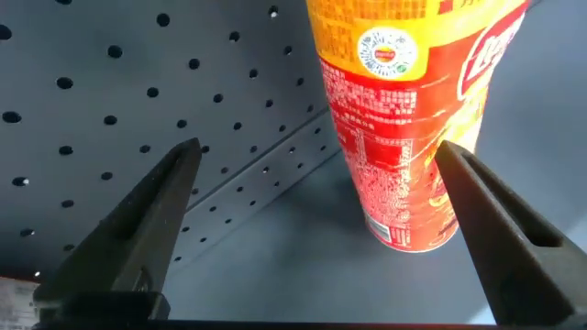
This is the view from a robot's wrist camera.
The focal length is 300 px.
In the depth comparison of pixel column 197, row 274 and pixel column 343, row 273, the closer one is pixel column 343, row 273.
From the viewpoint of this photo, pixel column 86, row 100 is 5in away.
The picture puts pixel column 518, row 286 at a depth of 3in.
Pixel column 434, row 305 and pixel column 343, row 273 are 2in apart.
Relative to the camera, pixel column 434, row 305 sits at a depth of 7in.
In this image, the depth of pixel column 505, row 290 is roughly 3in.
